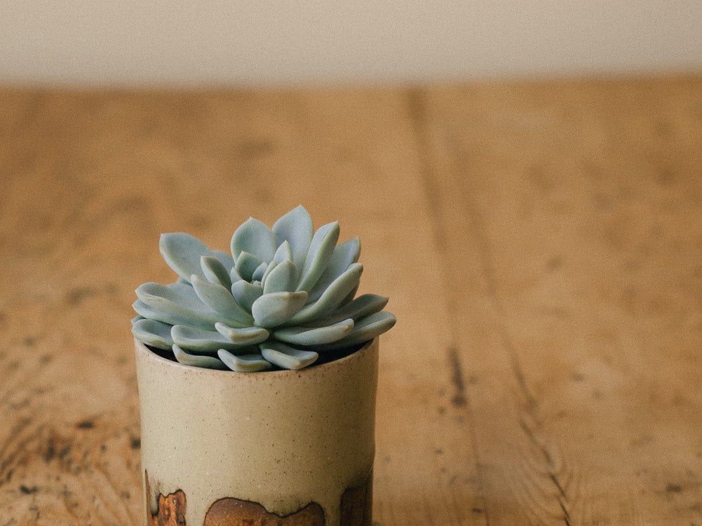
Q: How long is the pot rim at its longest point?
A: Approximately 3.0 inches.
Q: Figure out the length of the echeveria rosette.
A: Approximately 3.2 inches.
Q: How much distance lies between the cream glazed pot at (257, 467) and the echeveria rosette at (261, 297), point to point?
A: Approximately 2.3 inches.
